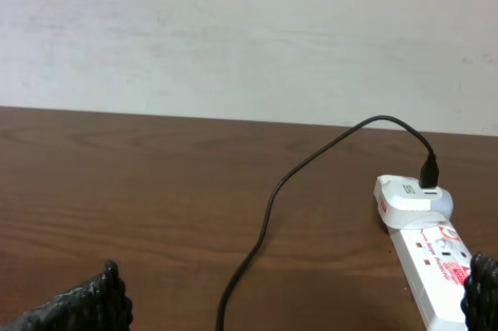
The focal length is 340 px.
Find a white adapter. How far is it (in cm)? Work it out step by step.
Location: (415, 209)
Endpoints: (401, 264), (463, 243)
Size in pixels = √((463 − 401)² + (264 − 243)²) = 65 px
Physical size ≈ 6.3 cm
Depth = focal length × physical size ÷ size in pixels = 340 × 6.3 ÷ 65 = 33.0 cm
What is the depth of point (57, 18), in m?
0.535
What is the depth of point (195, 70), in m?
0.574
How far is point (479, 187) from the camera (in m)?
0.463
